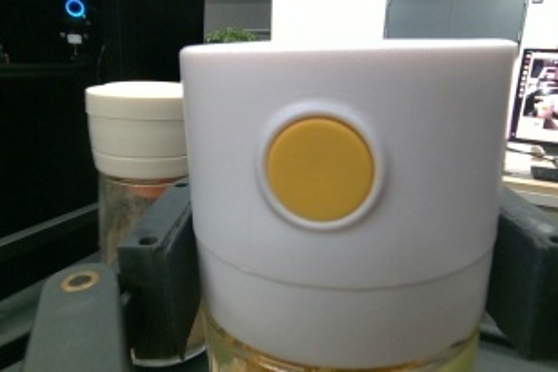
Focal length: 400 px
Prompt: For grasp planning: is the width of the yellow button more than 3 cm?
[A] Yes [B] No
Response: [B] No

Prompt: versus the white cap near x=133, y=107, is the yellow button farther or closer in camera depth?
[A] closer [B] farther
Response: [A] closer

Prompt: In this image, would the yellow button be right or left of the white cap near x=133, y=107?
[A] right [B] left
Response: [A] right

